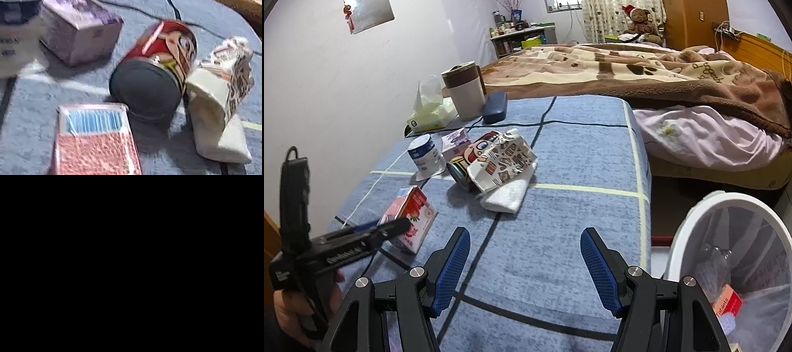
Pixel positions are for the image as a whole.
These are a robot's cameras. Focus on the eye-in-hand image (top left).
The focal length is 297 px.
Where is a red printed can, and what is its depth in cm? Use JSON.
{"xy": [159, 71], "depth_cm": 18.2}
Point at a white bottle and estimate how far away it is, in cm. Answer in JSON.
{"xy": [7, 28], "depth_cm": 18.3}
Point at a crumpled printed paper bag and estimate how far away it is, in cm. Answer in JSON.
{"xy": [224, 95], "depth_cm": 18.2}
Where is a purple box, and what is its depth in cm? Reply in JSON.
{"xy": [80, 25], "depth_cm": 20.7}
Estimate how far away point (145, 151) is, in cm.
19.5
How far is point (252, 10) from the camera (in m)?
0.543
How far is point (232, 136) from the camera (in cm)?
20.3
